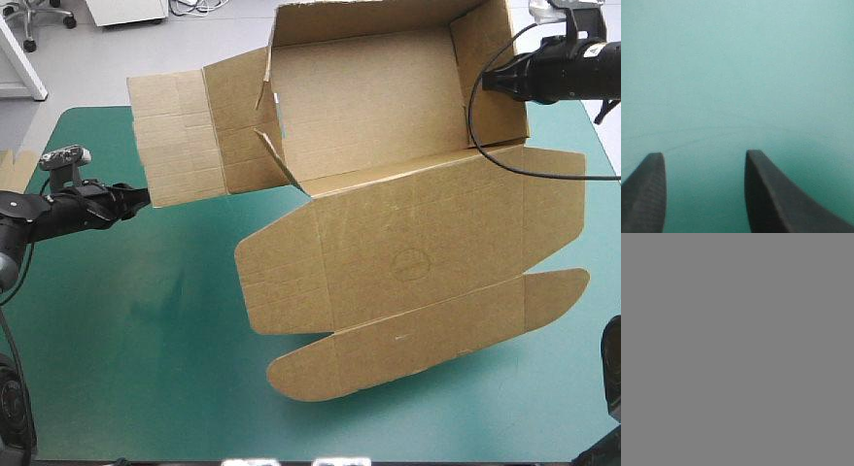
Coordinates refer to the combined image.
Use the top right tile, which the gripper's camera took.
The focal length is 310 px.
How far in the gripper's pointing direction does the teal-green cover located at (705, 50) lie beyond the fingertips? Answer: 0.20 m.
